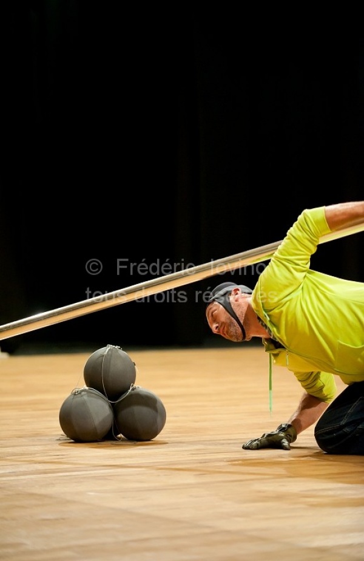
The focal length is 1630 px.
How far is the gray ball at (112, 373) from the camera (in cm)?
605.9
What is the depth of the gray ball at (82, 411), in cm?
587.9
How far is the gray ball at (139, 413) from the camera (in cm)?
594.1
